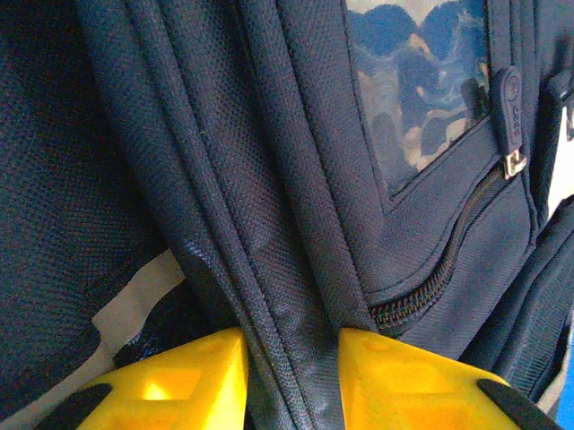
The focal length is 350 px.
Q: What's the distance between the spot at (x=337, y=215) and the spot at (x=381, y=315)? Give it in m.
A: 0.037
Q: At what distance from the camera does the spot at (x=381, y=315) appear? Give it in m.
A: 0.107
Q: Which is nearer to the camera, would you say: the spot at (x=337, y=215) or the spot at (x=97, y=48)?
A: spot at (x=97, y=48)
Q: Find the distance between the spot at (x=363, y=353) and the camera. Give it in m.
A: 0.075
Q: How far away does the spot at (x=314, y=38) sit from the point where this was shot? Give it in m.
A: 0.077
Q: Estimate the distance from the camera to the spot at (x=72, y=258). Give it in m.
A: 0.076
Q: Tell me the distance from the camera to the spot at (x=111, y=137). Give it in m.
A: 0.082
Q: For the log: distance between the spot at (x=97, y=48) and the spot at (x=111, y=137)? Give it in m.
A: 0.023
